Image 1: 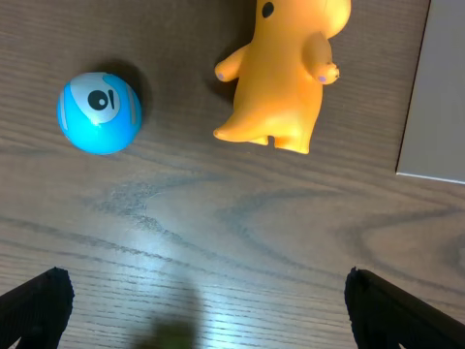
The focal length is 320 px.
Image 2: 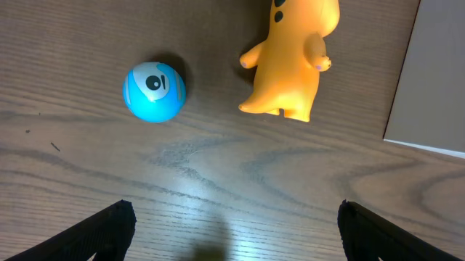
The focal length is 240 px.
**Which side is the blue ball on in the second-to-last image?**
left

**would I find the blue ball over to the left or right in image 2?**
left

